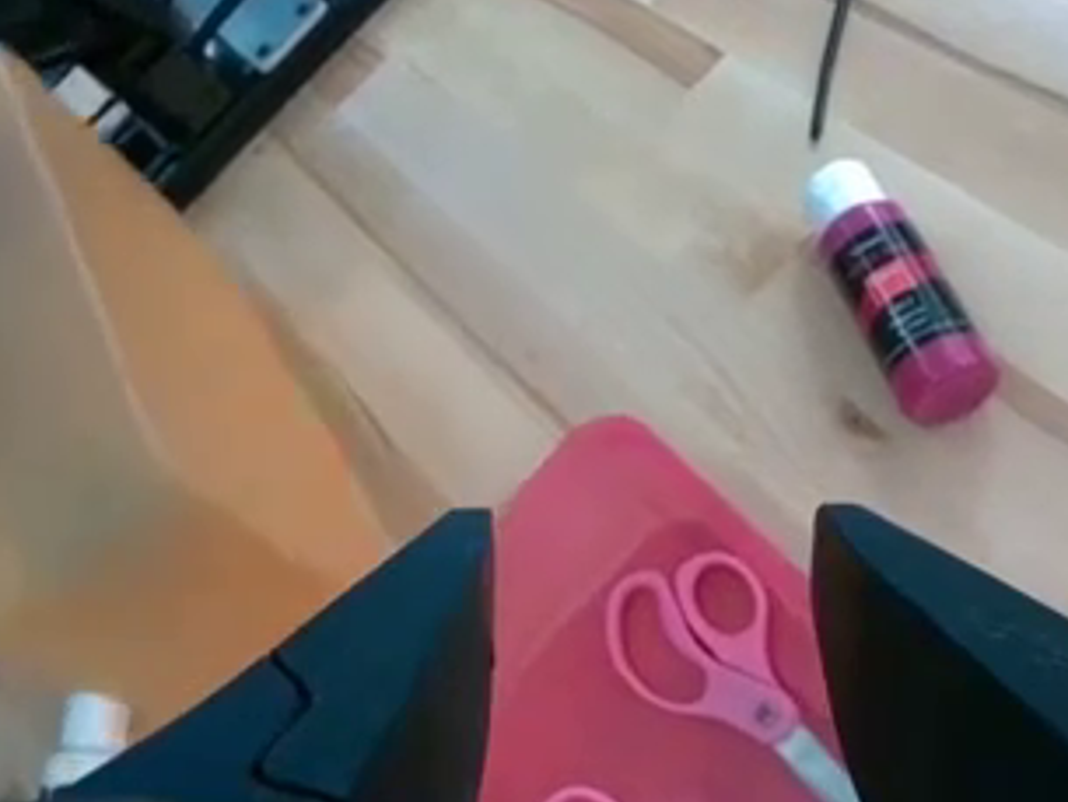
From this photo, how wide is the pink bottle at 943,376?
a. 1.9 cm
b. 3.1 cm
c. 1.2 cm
b
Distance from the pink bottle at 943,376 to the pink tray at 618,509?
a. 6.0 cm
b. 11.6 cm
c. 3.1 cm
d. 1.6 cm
b
